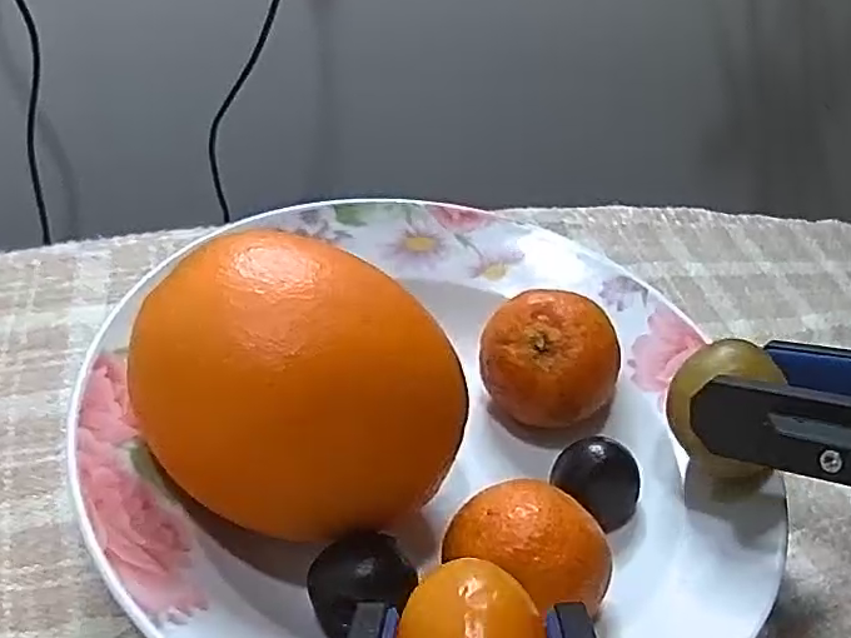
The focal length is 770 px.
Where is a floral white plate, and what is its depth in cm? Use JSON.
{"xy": [219, 593], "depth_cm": 14.9}
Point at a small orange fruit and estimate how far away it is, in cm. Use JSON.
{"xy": [546, 345], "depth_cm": 20.1}
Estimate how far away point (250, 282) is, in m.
0.14
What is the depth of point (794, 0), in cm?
47.1
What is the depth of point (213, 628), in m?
0.14
